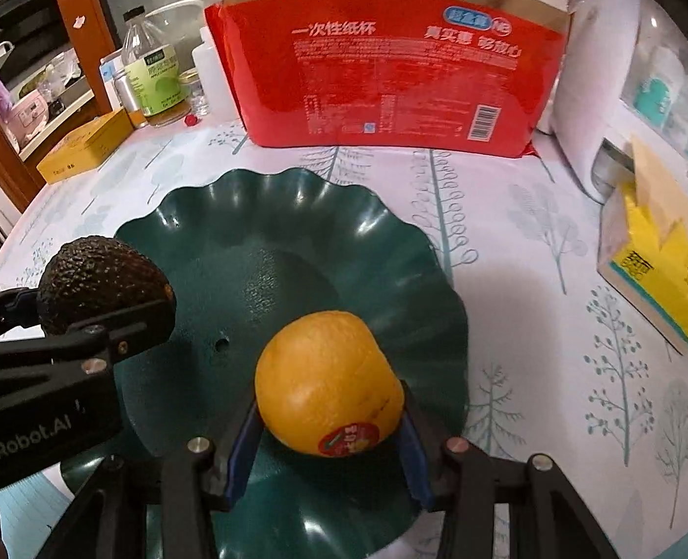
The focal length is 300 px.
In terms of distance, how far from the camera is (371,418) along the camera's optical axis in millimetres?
84

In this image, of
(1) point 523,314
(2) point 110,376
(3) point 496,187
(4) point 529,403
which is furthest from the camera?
(3) point 496,187

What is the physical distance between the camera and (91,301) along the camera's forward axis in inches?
3.46

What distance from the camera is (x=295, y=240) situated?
0.181 meters

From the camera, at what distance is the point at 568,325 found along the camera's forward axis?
0.152 meters

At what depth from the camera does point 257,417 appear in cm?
9.0

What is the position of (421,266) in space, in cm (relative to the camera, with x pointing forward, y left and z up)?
(15.1, -4.0, 0.7)

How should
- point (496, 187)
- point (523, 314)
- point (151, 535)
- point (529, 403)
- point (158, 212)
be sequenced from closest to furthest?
point (151, 535)
point (529, 403)
point (523, 314)
point (158, 212)
point (496, 187)

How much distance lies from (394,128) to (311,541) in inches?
11.10

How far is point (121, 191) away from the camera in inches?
9.78

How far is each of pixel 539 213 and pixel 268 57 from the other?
0.241 meters

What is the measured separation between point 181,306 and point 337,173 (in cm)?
15.4

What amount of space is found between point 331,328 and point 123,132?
47.4 cm

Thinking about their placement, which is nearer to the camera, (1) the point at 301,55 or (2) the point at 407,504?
(2) the point at 407,504

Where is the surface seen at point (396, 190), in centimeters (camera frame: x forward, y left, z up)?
(21.8, -3.9, 6.7)

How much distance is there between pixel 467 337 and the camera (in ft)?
0.403

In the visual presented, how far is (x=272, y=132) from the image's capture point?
24.0 centimetres

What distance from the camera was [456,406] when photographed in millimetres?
107

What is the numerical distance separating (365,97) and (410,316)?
0.173 meters

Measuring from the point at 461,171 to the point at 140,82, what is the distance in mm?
403

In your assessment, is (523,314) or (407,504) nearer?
(407,504)

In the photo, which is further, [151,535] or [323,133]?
[323,133]

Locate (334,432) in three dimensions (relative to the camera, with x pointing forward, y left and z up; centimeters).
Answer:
(8.1, 0.3, -4.5)
